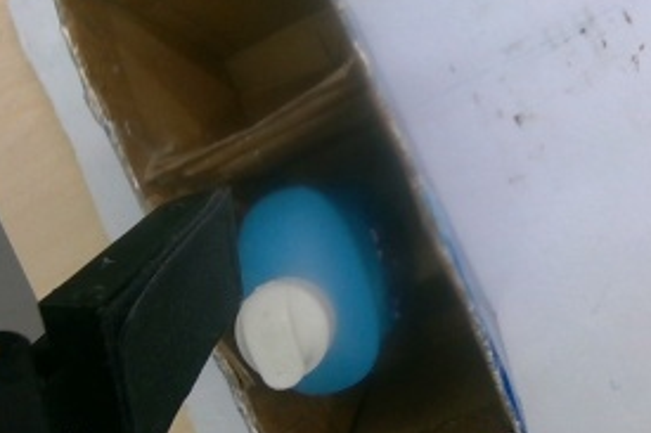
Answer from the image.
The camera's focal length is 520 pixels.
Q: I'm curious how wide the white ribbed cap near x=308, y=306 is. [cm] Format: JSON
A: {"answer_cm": 3.0}
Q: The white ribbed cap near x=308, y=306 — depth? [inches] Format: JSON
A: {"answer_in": 6.6}
